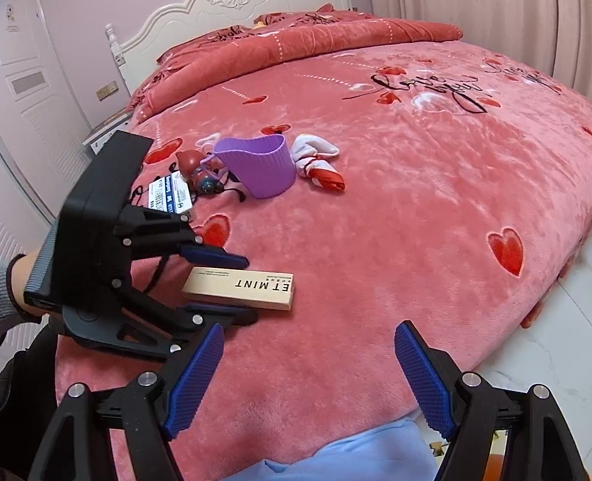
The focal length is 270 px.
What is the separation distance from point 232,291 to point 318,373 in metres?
0.09

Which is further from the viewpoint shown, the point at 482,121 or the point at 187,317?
the point at 482,121

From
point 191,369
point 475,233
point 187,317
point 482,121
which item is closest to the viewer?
point 191,369

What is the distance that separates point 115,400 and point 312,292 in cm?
15.6

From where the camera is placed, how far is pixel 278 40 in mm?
763

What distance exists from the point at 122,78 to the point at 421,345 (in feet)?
7.20

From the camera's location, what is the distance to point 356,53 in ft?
2.65

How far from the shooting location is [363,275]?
20.1 centimetres

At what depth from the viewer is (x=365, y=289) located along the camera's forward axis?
195mm

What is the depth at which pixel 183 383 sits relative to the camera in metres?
0.07

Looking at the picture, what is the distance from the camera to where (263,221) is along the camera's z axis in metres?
0.26

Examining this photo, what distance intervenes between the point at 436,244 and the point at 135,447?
0.765 feet

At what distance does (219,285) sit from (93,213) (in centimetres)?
12.2

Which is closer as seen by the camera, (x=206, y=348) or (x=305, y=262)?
(x=206, y=348)

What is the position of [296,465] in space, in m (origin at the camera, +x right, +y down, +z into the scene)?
(-0.001, 0.155, 0.138)

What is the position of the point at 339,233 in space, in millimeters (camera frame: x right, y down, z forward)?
(36, -6, 228)

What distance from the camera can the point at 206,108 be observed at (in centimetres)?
59.7

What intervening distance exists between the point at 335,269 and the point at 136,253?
155 mm

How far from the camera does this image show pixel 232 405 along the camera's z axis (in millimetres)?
160

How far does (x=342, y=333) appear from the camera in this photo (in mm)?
181

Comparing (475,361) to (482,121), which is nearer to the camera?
(475,361)

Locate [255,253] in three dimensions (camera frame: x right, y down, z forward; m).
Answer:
(-0.035, 0.011, 0.232)

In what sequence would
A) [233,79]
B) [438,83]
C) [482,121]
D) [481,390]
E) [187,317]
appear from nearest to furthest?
[481,390] → [187,317] → [482,121] → [438,83] → [233,79]
